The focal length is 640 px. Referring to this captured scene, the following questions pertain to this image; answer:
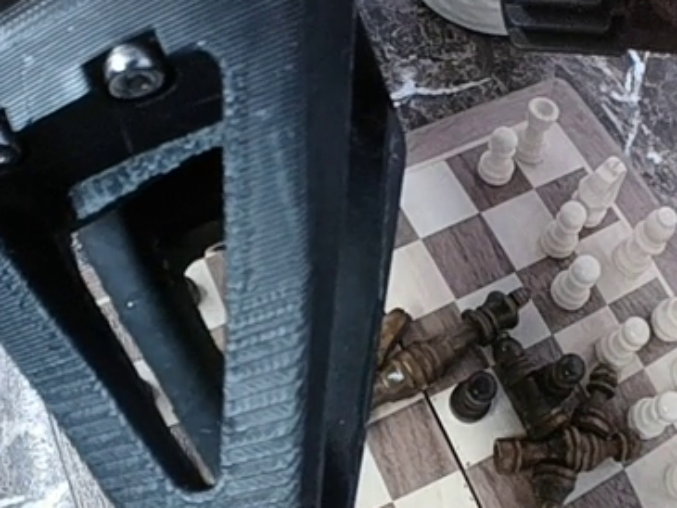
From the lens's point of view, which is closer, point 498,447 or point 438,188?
point 498,447

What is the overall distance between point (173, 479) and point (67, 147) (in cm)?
4.2

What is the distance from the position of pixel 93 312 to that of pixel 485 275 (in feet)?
0.67

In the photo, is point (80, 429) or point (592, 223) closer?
point (80, 429)

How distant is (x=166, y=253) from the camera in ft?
0.29

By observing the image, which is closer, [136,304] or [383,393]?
[136,304]

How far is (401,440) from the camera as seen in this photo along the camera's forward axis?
0.23 m

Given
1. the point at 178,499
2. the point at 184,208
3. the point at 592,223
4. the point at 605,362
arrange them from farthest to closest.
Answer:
1. the point at 592,223
2. the point at 605,362
3. the point at 184,208
4. the point at 178,499

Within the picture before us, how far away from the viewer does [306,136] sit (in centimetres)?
6.4

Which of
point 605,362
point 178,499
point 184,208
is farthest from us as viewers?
point 605,362

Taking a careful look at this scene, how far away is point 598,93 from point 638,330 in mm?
168

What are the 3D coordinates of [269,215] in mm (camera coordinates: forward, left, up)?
(65, 7, 4)

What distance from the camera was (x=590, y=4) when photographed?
89 mm

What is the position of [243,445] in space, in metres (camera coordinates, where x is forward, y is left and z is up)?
(0.066, 0.010, -0.021)

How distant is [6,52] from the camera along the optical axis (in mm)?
65

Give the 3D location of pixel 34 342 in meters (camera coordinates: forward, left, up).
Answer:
(0.068, 0.036, -0.010)

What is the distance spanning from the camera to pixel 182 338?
0.285 feet

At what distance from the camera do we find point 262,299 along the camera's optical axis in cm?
6.5

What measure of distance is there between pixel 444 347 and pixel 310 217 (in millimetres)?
175

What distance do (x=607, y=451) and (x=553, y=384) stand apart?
3.3 centimetres

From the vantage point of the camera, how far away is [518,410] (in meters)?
0.23

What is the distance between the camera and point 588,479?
0.729ft
